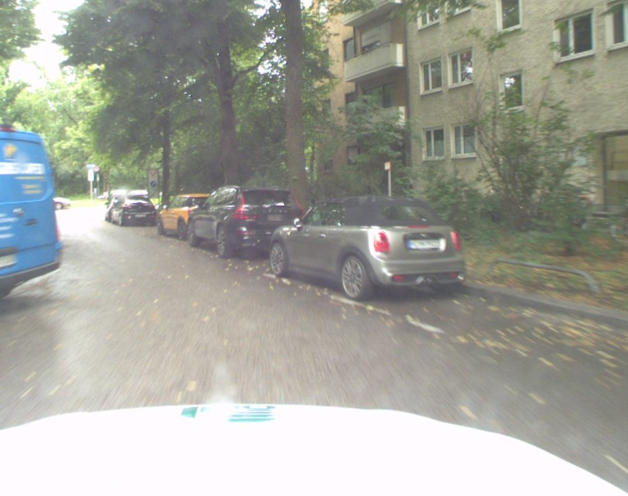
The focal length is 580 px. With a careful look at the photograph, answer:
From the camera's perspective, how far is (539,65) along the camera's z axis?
20096 mm

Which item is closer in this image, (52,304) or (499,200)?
(52,304)

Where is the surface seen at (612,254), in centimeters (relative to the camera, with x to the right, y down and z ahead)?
(465, 4, 1034)

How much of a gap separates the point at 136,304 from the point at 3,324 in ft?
5.82

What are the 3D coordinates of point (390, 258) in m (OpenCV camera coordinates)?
(0.95, 0.11, 8.13)

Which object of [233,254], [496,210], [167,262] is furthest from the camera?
[496,210]

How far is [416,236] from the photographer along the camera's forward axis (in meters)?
8.45

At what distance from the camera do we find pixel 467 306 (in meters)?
8.03

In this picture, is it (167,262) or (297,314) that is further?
(167,262)

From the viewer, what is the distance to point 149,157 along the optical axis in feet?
108

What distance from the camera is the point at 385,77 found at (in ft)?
91.0

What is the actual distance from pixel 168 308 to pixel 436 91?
65.0 ft

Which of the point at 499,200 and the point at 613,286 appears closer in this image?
the point at 613,286

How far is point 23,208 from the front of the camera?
6677mm

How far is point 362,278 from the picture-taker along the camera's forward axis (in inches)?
326

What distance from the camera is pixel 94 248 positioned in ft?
48.1

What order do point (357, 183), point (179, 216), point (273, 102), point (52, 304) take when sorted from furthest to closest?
point (273, 102) > point (357, 183) > point (179, 216) > point (52, 304)

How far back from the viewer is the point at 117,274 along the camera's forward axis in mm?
10119

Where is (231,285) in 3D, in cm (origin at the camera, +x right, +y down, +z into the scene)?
(-138, 57, 941)

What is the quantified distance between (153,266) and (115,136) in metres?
21.4

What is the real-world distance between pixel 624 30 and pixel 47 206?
17339 millimetres

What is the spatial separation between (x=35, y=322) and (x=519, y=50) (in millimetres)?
19041

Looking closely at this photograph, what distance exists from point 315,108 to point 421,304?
2055 cm
